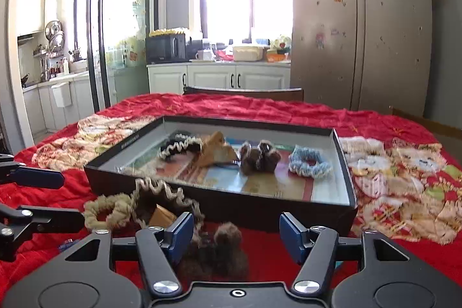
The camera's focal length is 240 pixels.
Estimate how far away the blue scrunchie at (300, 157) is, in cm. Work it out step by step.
True size ≈ 6.0 cm
Edge pixels: (288, 158), (331, 167)
Size in pixels = √((331 − 288)² + (167 − 158)²) = 44 px
Depth = focal length × true size / size in pixels = 240 × 6.0 / 44 = 32.7 cm
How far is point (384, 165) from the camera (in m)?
0.34
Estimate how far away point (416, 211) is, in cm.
23.4
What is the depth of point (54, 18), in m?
2.54
